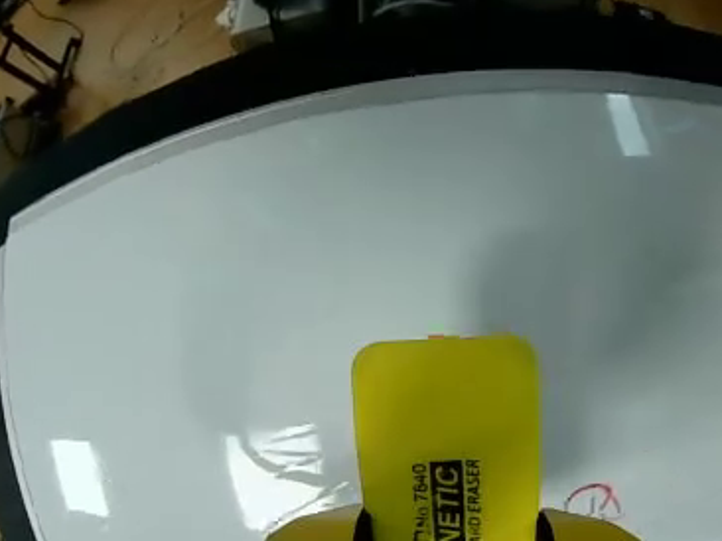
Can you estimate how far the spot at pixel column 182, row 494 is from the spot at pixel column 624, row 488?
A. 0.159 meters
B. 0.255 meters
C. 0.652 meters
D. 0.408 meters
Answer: B. 0.255 meters
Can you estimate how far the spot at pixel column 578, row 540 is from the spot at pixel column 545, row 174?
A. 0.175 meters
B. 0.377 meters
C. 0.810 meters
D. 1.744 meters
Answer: A. 0.175 meters
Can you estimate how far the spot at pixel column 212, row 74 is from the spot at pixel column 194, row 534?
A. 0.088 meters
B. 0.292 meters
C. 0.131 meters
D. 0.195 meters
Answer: B. 0.292 meters
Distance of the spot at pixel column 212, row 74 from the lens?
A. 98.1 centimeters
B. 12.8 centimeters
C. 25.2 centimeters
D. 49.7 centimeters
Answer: C. 25.2 centimeters
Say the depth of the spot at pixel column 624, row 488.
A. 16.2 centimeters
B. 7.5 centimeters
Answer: A. 16.2 centimeters
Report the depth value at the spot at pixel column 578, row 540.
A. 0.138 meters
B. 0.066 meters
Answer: B. 0.066 meters
